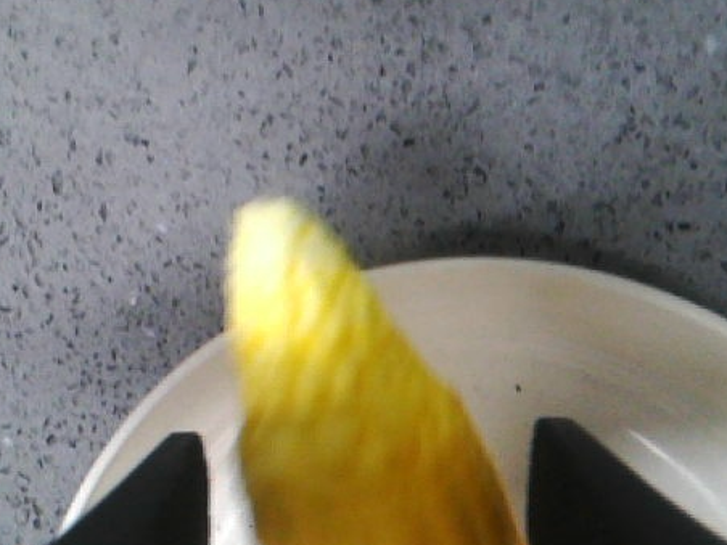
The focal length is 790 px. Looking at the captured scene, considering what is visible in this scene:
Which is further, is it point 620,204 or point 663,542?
point 620,204

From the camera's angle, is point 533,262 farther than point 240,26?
No

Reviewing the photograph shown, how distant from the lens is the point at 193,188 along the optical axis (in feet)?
0.646

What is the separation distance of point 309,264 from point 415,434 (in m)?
0.029

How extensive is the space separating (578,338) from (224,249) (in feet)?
0.282

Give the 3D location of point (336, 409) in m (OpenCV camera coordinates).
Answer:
(-0.004, 0.019, 0.112)

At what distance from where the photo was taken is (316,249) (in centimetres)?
12.0

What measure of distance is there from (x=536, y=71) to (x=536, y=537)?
0.109 m

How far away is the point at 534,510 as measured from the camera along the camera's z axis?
11.7 cm

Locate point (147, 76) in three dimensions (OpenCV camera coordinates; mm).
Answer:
(-54, -49, 200)

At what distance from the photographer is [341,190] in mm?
189

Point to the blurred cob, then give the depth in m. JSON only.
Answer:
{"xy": [372, 489], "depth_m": 0.105}

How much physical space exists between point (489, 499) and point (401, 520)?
15 millimetres

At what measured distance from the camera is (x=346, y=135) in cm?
18.9

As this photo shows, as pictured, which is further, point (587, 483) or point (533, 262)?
point (533, 262)

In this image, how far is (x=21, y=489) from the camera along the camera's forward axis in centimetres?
20.8

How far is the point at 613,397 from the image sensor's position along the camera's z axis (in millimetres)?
175

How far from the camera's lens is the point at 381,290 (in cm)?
17.1
